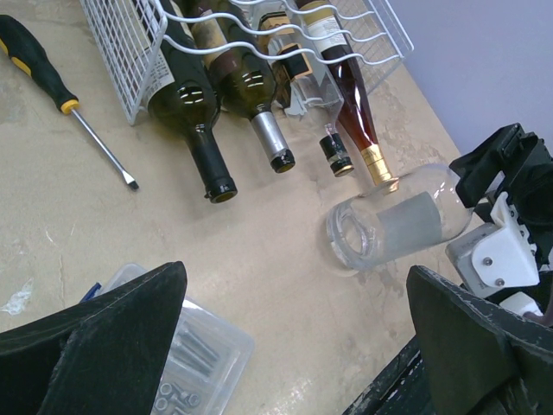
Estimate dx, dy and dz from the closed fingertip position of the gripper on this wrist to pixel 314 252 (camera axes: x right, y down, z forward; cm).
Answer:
(4.1, 3.1, 32.2)

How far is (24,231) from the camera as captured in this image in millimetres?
332

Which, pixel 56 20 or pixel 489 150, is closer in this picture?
pixel 489 150

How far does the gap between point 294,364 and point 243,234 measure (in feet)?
0.50

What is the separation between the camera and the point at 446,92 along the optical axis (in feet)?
2.66

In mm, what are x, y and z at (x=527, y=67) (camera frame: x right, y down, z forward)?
(489, -274, 676)

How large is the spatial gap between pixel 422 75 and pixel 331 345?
2.248ft

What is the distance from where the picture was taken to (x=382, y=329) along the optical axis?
1.550ft

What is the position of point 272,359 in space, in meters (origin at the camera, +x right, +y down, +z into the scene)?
(-0.003, 0.157, 0.387)

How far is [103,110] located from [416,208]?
348mm

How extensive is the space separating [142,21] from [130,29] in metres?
0.02

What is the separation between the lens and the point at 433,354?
0.366 ft

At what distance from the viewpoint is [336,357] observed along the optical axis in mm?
423

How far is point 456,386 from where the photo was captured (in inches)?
3.67

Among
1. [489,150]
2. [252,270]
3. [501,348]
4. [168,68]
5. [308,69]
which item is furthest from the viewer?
[308,69]

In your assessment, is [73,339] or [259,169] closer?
[73,339]

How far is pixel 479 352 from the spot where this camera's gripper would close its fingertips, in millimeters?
78

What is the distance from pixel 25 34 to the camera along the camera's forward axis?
1.236ft

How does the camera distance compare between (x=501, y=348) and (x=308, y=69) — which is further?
(x=308, y=69)

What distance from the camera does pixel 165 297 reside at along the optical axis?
0.433ft

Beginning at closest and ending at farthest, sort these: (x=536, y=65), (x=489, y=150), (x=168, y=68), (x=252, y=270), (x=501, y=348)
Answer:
(x=501, y=348) < (x=489, y=150) < (x=168, y=68) < (x=252, y=270) < (x=536, y=65)

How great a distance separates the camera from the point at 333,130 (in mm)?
499

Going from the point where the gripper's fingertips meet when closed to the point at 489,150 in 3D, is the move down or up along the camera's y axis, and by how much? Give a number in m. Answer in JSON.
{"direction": "up", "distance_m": 0.075}

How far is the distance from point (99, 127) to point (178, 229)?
0.13m

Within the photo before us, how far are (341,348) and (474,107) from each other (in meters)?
0.63

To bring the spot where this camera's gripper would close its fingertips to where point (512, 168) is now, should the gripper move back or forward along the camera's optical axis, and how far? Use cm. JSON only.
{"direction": "forward", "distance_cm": 14.3}

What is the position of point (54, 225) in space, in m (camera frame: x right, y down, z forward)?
(-0.193, 0.016, 0.344)
